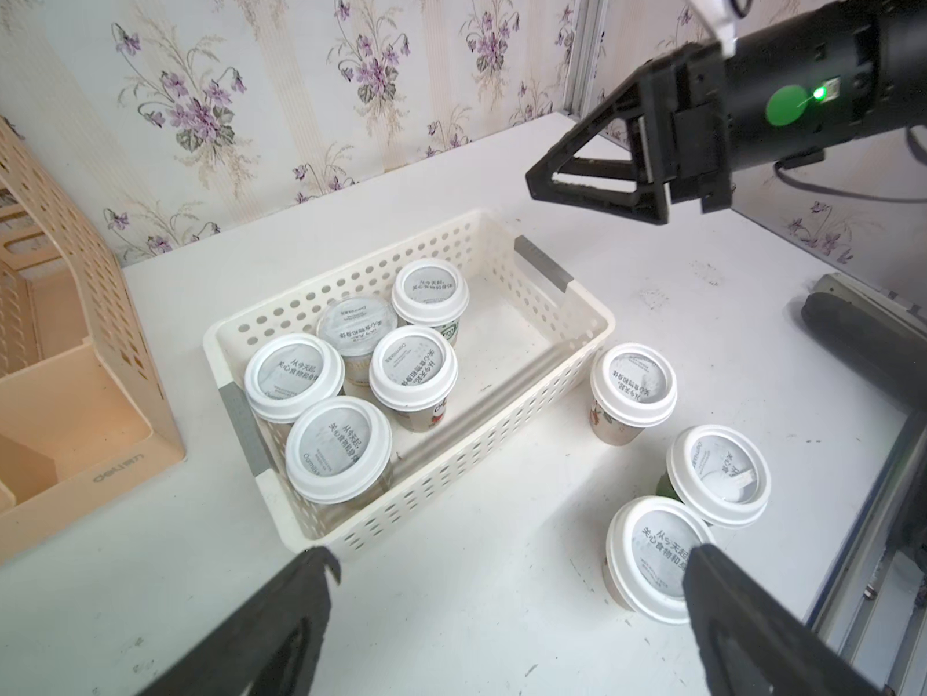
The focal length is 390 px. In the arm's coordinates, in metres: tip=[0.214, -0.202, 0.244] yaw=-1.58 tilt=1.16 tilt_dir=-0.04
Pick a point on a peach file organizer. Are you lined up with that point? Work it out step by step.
Peach file organizer: pixel (52, 362)
Where the gripper would land if lowered straight down: (486, 646)
Offset right in the image ≈ -0.318 m
Offset up in the image ≈ 0.146 m
Image right, in the arm's axes = (cos(yaw), sin(yaw)) = (cos(-1.58), sin(-1.58)) = (-0.009, -1.000)
Image up, in the arm's axes = (-sin(yaw), cos(yaw)) = (1.000, -0.009)
Move = offset right × image right + offset up × image up = -0.318 × (-0.009, -1.000) + 0.146 × (1.000, -0.009) = (0.149, 0.317) m
New position = tip + move = (0.214, -0.202) + (0.149, 0.317) = (0.363, 0.115) m
Distance to move = √(0.149² + 0.317²) = 0.350 m
Lined up (within 0.02 m)? 0.350 ≥ 0.02, so no
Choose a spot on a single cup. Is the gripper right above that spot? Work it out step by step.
Single cup: pixel (633, 385)
Where the gripper would land if lowered straight down: (486, 646)
Offset right in the image ≈ 0.118 m
Offset up in the image ≈ 0.168 m
Image right, in the arm's axes = (cos(yaw), sin(yaw)) = (cos(-1.58), sin(-1.58)) = (-0.009, -1.000)
Image up, in the arm's axes = (-sin(yaw), cos(yaw)) = (1.000, -0.009)
Move = offset right × image right + offset up × image up = 0.118 × (-0.009, -1.000) + 0.168 × (1.000, -0.009) = (0.167, -0.120) m
New position = tip + move = (0.214, -0.202) + (0.167, -0.120) = (0.381, -0.322) m
Distance to move = √(0.167² + (-0.120)²) = 0.206 m
Lined up (within 0.02 m)? 0.206 ≥ 0.02, so no
